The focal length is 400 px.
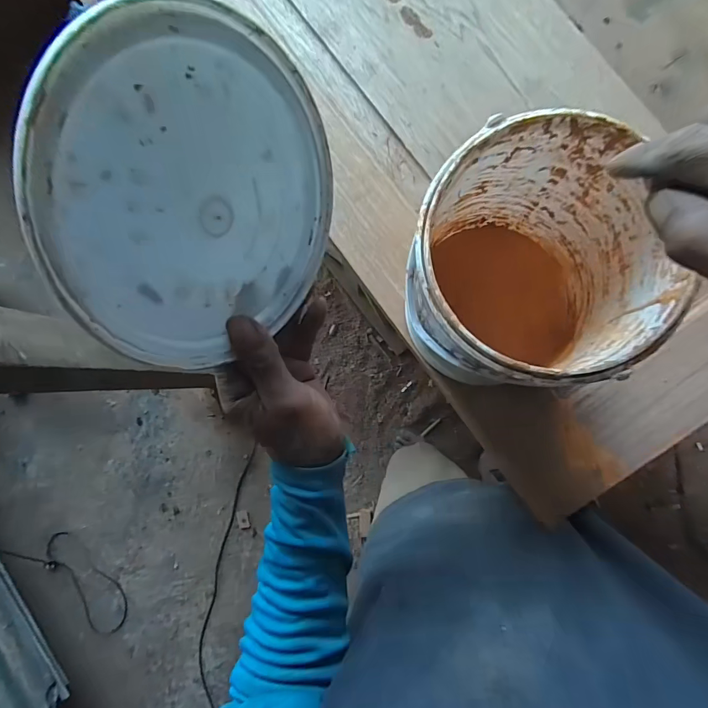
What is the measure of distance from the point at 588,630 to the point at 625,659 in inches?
1.03

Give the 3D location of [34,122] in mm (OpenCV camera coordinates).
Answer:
(-116, -83, 146)

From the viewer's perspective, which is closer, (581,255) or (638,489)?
(581,255)

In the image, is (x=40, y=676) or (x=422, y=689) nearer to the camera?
(x=422, y=689)

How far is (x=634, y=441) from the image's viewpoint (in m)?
0.432

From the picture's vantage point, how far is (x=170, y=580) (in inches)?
56.46

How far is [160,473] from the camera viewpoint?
1448 millimetres

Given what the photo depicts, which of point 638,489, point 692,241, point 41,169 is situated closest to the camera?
point 41,169

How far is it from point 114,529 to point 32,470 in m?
0.452

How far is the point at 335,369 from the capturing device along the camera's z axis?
1.332 m

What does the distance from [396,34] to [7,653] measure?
1.982 m

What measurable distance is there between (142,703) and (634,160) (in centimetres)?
208.6

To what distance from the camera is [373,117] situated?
501 millimetres

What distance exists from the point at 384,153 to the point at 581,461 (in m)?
0.424

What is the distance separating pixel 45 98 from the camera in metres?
0.147

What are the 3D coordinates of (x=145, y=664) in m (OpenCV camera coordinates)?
(-0.773, 1.151, 1.407)

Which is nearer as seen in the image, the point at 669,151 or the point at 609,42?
the point at 669,151

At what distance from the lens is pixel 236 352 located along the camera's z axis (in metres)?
0.259

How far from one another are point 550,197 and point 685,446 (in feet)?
4.367

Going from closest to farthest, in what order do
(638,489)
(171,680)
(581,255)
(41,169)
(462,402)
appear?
(41,169) < (581,255) < (462,402) < (638,489) < (171,680)

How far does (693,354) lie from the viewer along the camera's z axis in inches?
16.58

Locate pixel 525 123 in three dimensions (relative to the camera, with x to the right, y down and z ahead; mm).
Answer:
(118, -158, 281)

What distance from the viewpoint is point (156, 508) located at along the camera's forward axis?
145.0 centimetres
